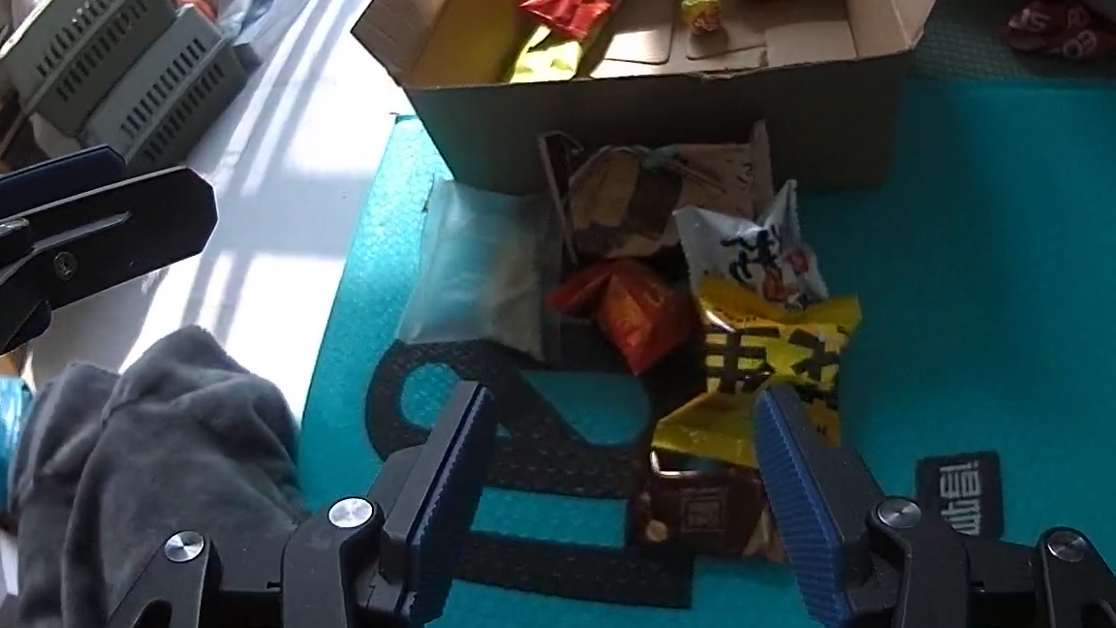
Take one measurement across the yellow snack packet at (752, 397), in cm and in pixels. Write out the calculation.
Physical size ≈ 6.3 cm
Opposite edges: (741, 465), (769, 303)
Size in pixels = √((769 - 741)² + (465 - 303)²) = 164 px
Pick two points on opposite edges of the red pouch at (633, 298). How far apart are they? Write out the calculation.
Physical size ≈ 3.2 cm
Opposite edges: (605, 335), (654, 273)
Size in pixels = √((654 - 605)² + (335 - 273)²) = 79 px
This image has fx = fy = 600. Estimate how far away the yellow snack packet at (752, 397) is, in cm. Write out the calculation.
Depth = focal length · physical size / size in pixels = 600 · 6.3 / 164 = 23.0 cm
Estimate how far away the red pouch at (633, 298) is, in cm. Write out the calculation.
Depth = focal length · physical size / size in pixels = 600 · 3.2 / 79 = 24.3 cm
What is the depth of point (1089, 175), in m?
0.26
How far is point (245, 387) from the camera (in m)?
0.26
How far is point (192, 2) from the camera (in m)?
1.12
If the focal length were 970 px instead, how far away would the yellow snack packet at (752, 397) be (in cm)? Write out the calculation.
Depth = focal length · physical size / size in pixels = 970 · 6.3 / 164 = 37.3 cm
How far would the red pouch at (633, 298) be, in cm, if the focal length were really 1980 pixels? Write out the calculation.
Depth = focal length · physical size / size in pixels = 1980 · 3.2 / 79 = 80.2 cm
